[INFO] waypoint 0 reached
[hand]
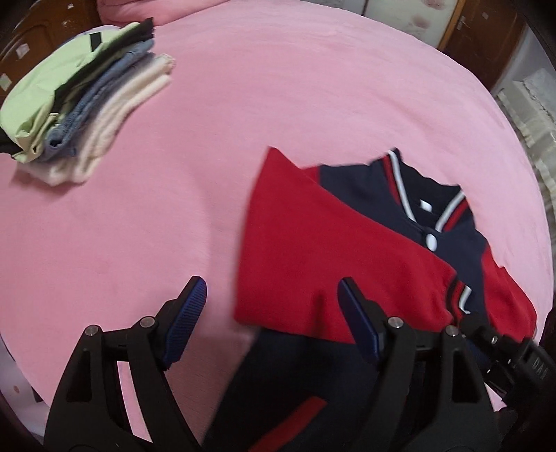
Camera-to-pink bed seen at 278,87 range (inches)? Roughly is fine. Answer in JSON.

{"value_in": 11}

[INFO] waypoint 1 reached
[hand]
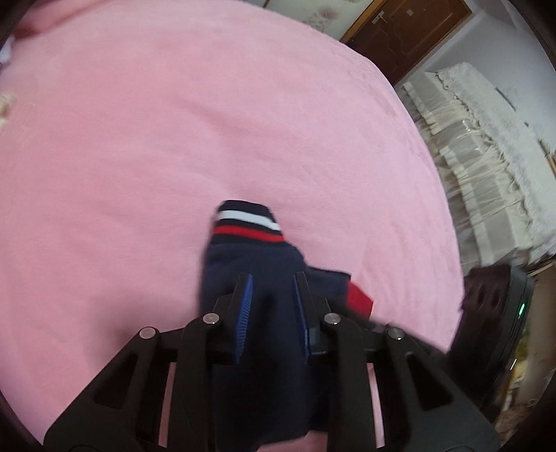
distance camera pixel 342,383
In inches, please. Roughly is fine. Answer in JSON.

{"value_in": 2}

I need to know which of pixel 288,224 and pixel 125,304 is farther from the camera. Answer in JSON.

{"value": "pixel 288,224"}

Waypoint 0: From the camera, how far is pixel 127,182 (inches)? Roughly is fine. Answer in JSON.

{"value_in": 8}

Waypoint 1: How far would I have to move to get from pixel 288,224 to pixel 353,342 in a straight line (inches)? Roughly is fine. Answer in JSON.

{"value_in": 8}

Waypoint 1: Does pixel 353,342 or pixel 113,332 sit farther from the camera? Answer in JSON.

{"value": "pixel 113,332"}

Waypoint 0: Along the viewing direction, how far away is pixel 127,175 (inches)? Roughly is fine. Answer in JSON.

{"value_in": 8}

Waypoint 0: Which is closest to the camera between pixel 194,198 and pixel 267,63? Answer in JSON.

{"value": "pixel 194,198"}

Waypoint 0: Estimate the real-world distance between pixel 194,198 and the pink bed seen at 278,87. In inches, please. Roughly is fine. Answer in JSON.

{"value_in": 9}

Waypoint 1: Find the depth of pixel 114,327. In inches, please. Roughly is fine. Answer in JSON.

{"value_in": 5}

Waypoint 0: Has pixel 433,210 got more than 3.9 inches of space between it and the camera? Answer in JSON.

{"value": true}

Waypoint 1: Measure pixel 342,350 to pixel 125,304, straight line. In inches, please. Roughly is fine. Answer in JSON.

{"value_in": 7}

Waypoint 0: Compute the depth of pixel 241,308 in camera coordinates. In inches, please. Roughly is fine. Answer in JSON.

{"value_in": 6}

